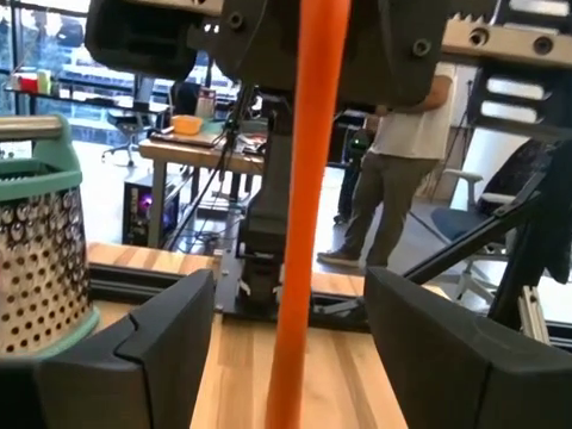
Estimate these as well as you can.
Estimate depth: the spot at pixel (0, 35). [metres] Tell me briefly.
3.51 meters, roughly.
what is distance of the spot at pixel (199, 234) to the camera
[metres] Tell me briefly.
2.44 meters.
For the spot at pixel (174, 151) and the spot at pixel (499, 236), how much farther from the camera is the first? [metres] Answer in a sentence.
The gap is 1.10 meters.
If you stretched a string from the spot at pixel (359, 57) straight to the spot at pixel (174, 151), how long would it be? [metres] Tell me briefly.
~1.59 meters
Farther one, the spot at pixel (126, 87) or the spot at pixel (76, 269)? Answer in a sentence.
My answer is the spot at pixel (126, 87).
